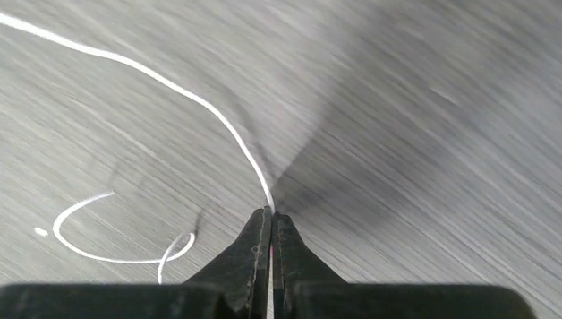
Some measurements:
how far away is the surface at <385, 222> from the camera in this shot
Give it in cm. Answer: It's about 14.5 centimeters away.
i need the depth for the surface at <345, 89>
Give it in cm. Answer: The surface at <345, 89> sits about 12.6 centimeters away.
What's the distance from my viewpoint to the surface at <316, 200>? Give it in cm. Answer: That's 14.9 centimeters.
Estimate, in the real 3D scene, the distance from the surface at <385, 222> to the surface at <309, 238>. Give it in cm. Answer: Best guess: 3.2 centimeters.
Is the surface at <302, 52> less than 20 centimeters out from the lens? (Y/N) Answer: Y.
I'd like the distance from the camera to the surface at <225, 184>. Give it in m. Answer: Its depth is about 0.157 meters.
